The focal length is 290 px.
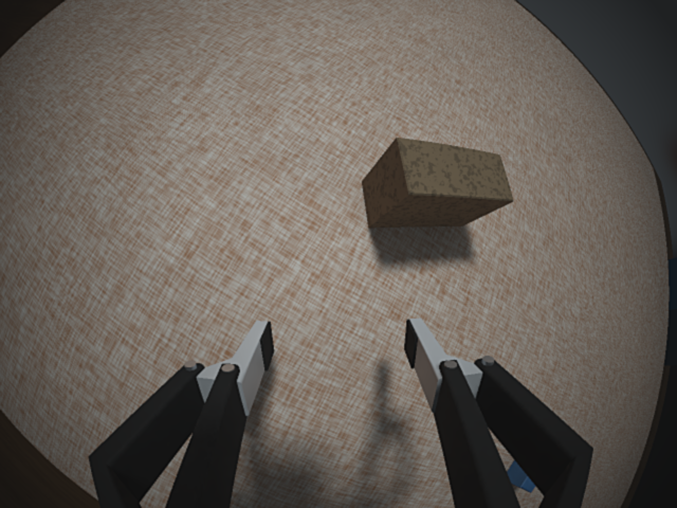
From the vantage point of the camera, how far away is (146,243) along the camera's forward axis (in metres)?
0.15

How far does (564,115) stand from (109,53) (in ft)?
1.96

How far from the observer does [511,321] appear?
21.3cm

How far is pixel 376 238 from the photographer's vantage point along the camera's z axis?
194mm

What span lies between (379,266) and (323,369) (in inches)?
2.95

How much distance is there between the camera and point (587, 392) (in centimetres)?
23.0

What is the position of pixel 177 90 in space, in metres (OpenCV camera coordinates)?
(-0.124, -0.126, 0.178)

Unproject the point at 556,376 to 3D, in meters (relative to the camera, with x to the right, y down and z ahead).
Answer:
(0.218, 0.122, 0.218)

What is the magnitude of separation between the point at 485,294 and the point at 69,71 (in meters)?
0.42

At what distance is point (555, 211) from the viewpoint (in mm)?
263

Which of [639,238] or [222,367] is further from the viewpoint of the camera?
[639,238]

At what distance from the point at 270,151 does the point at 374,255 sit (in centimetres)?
9.9

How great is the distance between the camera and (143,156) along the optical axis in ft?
0.53

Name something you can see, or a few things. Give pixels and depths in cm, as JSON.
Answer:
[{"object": "block", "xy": [519, 477], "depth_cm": 16.6}, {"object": "box", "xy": [433, 185], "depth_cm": 14.4}]

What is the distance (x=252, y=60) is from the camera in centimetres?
20.0

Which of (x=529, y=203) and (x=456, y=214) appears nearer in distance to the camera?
(x=456, y=214)

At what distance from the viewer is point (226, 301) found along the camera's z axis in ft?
0.53

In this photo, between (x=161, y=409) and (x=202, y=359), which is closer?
(x=161, y=409)
